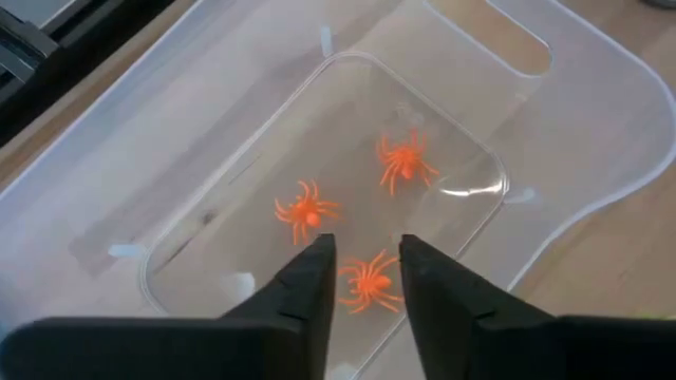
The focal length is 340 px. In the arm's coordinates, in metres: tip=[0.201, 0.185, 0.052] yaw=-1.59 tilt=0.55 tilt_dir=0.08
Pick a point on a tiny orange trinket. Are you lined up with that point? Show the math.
Tiny orange trinket: at (402, 158)
Where the gripper would land: (368, 256)
Offset right in the image: about 0.019 m
Offset up in the image: about 0.051 m
Image right, in the arm's axes = (cos(yaw), sin(yaw)) = (cos(-1.59), sin(-1.59)) = (-0.019, -1.000)
Image up, in the arm's axes = (-sin(yaw), cos(yaw)) = (1.000, -0.019)
Move = offset right * image right + offset up * image up = 0.019 * (-0.019, -1.000) + 0.051 * (1.000, -0.019) = (0.051, -0.020) m
Goal = tip + move = (0.201, 0.185) + (0.051, -0.020) = (0.252, 0.165) m
Length of the move = sqrt(0.051^2 + (-0.020)^2) = 0.055 m
Lined up (within 0.02 m)? 0.055 >= 0.02, so no
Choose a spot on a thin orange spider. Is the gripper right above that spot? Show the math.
Thin orange spider: at (301, 215)
Where the gripper would land: (368, 256)
Offset right in the image: about -0.034 m
Offset up in the image: about 0.020 m
Image right, in the arm's axes = (cos(yaw), sin(yaw)) = (cos(-1.59), sin(-1.59)) = (-0.019, -1.000)
Image up, in the arm's axes = (-sin(yaw), cos(yaw)) = (1.000, -0.019)
Move = offset right * image right + offset up * image up = -0.034 * (-0.019, -1.000) + 0.020 * (1.000, -0.019) = (0.021, 0.034) m
Goal = tip + move = (0.201, 0.185) + (0.021, 0.034) = (0.222, 0.219) m
Length of the move = sqrt(0.021^2 + 0.034^2) = 0.040 m
Lined up (within 0.02 m)? 0.040 >= 0.02, so no
